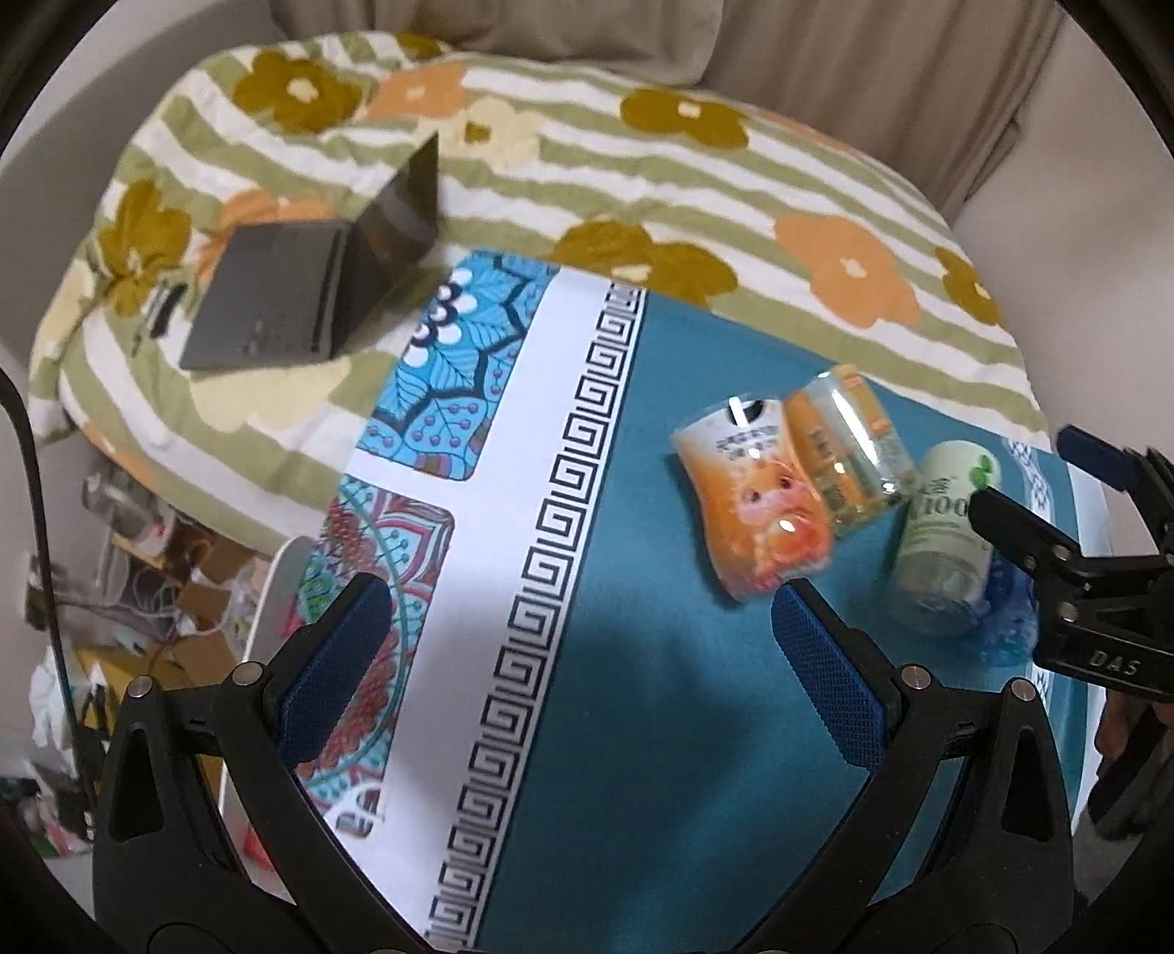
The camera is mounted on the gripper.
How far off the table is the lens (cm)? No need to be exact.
It's 21 centimeters up.
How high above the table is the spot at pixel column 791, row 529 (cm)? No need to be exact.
It's 6 centimeters up.
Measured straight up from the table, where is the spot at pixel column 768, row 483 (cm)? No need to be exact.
Its height is 6 centimeters.
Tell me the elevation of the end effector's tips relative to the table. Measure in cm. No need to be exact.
I'd estimate 8 centimeters.
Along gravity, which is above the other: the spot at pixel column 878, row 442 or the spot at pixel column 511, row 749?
It's the spot at pixel column 878, row 442.
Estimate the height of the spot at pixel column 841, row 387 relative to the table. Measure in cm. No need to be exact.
It's 6 centimeters up.
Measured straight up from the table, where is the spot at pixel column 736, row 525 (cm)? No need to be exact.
Its height is 5 centimeters.
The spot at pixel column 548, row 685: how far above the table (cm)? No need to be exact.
It's 0 centimeters up.
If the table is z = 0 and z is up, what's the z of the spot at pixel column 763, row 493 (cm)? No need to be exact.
Its height is 5 centimeters.
